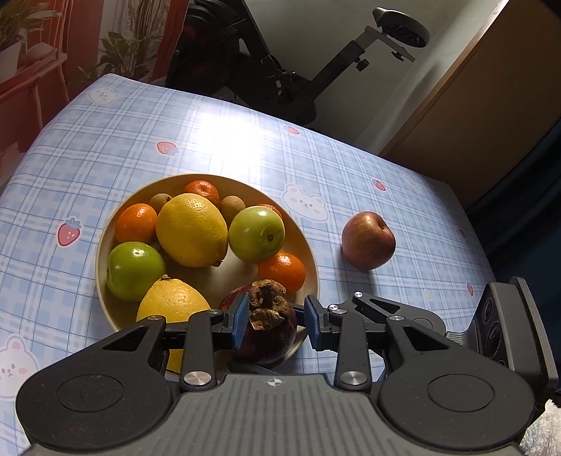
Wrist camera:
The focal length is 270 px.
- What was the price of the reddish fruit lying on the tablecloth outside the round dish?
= The price of that fruit cannot be determined from the photo.
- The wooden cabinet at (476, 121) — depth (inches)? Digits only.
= 19.8
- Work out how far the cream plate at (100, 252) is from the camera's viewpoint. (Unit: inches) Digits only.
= 6.7
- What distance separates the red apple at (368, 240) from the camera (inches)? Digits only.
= 10.7
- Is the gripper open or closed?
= It is open.
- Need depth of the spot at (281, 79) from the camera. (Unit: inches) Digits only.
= 29.2
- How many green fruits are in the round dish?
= Two green fruits.
